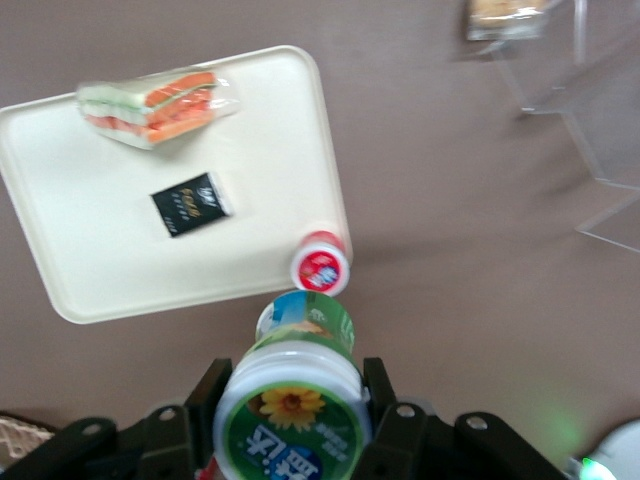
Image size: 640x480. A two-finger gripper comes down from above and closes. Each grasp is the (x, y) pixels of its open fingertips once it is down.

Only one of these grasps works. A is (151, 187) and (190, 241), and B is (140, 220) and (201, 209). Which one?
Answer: A

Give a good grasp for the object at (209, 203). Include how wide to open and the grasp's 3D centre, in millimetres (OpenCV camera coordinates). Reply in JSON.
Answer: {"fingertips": [[189, 173], [210, 228]], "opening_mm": 67, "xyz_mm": [-144, -46, 446]}

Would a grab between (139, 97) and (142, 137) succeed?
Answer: No

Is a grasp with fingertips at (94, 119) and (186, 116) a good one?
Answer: No

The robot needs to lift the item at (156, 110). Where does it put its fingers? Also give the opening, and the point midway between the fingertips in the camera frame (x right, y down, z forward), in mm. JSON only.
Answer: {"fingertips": [[129, 73], [144, 160]], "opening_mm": 79, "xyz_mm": [-177, -116, 362]}

